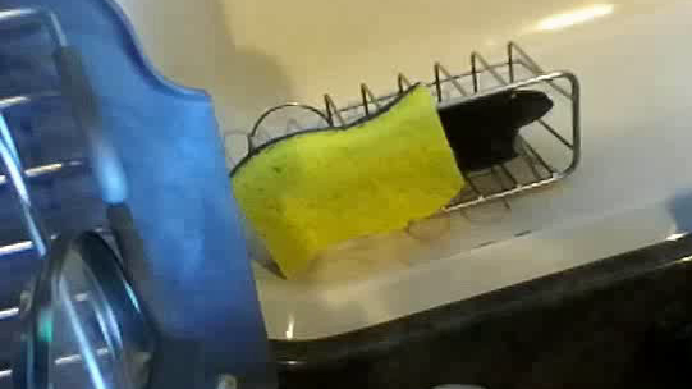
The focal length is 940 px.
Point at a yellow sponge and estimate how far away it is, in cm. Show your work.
Location: (337, 184)
Endpoints: (325, 129), (372, 233)
Apparent span = √((372 − 325)² + (233 − 129)²) = 114 px
Actual span ≈ 6.6 cm
Depth = focal length × actual span ÷ apparent span = 940 × 6.6 ÷ 114 = 54.4 cm
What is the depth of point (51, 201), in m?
0.363
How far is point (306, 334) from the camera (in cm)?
49.2
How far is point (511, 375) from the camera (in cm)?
53.6
